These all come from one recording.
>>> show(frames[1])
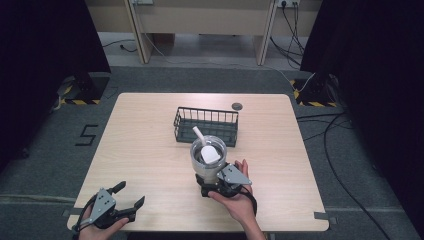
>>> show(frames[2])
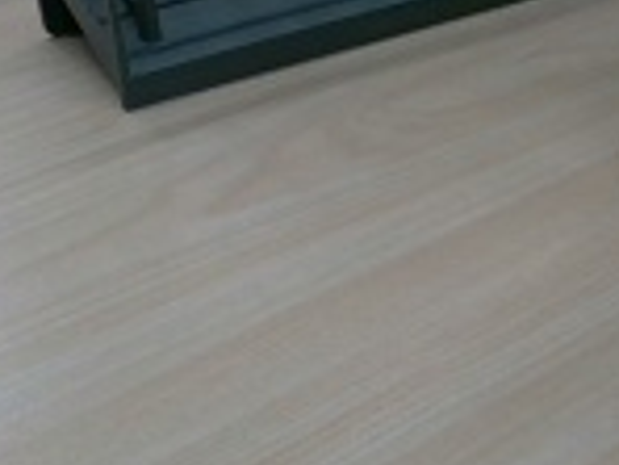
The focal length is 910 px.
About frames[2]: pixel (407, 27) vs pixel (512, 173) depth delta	10.0 centimeters
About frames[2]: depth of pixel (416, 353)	23.3 centimeters
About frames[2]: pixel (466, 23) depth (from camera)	42.3 centimeters
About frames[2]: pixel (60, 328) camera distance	24.0 centimeters
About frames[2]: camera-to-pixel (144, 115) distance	34.9 centimeters
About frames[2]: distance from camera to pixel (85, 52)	40.5 centimeters
